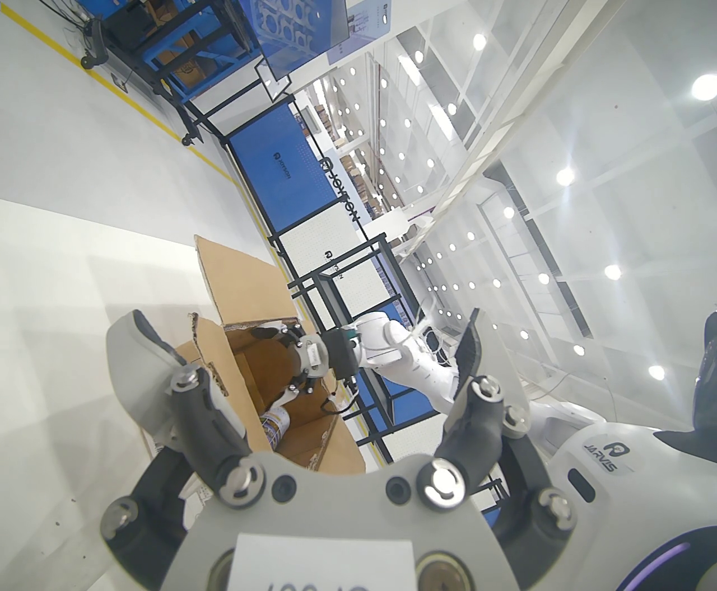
**Question:** how about the spot at pixel 517,167, is it farther than 2 meters from the camera
Answer yes or no.
**Answer:** Yes.

**Question:** What's the camera's distance to the spot at pixel 431,81?
**Answer:** 4.29 meters.

**Question:** How far off is the spot at pixel 86,110 from whoever took this picture?
**Answer:** 1.37 meters.

**Question:** At what distance from the camera does the spot at pixel 91,496 appear?
**Answer:** 0.24 meters.

**Question:** Which is the more distant of the spot at pixel 276,360 and the spot at pixel 408,521?
**Answer:** The spot at pixel 276,360.

**Question:** distance from camera to the spot at pixel 418,92?
**Answer:** 4.38 meters.

